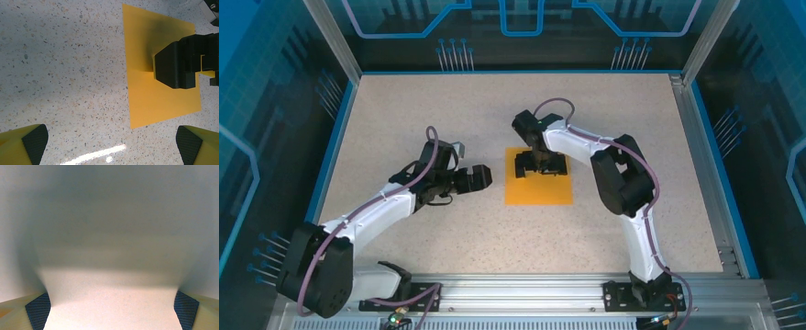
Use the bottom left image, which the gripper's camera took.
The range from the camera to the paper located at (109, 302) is 4 in.
